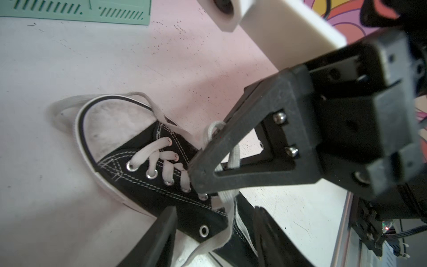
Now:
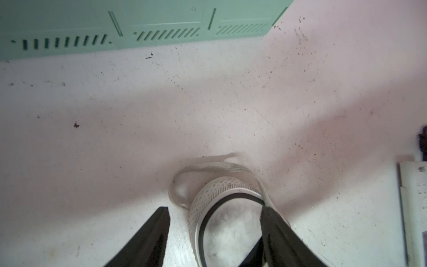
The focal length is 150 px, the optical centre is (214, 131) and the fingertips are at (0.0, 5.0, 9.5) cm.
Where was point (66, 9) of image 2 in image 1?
out of view
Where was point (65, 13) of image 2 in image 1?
out of view
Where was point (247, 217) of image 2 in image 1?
[132, 111]
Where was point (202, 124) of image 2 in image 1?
[94, 73]
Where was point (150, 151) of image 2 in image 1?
[31, 89]
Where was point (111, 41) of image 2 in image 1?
out of view
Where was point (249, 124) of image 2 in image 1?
[144, 75]
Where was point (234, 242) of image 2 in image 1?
[118, 126]
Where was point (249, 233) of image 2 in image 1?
[135, 122]
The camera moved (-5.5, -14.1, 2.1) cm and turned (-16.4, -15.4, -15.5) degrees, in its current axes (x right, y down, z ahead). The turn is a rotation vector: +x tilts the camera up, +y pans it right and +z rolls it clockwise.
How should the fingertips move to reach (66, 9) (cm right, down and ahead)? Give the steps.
Same point in image 1: out of view, so can't triangulate
Estimated depth ≈ 9.4 cm
Right of the camera ≈ -9.3 cm
Down from the camera ≈ -7.2 cm
Offset = (right, down, depth) - fingertips = (-9.3, -7.2, 9.4) - (0.0, 5.0, 9.5) = (-9.3, -12.2, -0.1) cm
Between the fingers? no
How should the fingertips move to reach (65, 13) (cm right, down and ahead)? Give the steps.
Same point in image 1: out of view, so can't triangulate
Estimated depth ≈ 9.7 cm
Right of the camera ≈ -9.6 cm
Down from the camera ≈ -7.1 cm
Offset = (right, down, depth) - fingertips = (-9.6, -7.1, 9.7) - (0.0, 5.0, 9.5) = (-9.6, -12.1, 0.2) cm
Between the fingers? no
